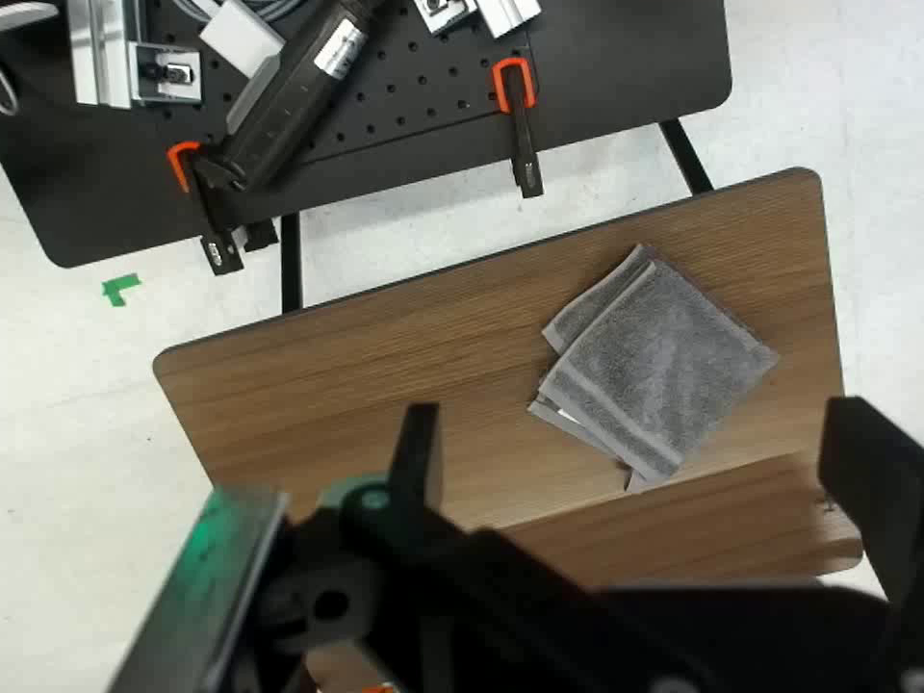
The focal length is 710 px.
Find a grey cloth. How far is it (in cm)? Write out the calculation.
Pixel: (660, 365)
Endpoints: (577, 438), (705, 295)
Size in the image = √((705 − 577)² + (438 − 295)²) = 192 px
Real size ≈ 18.7 cm
Distance from the camera = focal length × real size / size in the image = 710 × 18.7 / 192 = 69.2 cm
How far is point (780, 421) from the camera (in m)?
0.714
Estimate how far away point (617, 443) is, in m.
0.701
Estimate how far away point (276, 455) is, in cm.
70.8
